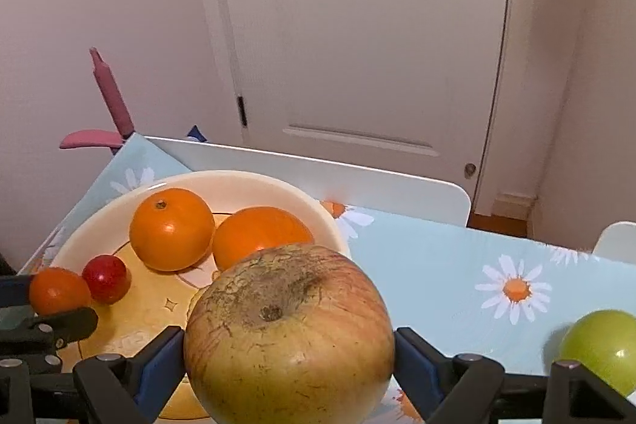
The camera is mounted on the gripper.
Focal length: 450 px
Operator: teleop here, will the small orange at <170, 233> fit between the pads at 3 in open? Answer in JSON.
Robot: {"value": true}
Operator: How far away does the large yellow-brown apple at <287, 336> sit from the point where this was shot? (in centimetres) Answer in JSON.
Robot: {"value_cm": 11.3}
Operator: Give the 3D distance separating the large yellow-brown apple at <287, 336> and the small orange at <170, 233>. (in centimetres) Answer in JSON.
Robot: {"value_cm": 18.7}
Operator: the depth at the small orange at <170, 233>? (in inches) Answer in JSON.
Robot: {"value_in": 11.2}
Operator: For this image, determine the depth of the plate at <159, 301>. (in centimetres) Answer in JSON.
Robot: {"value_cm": 29.0}
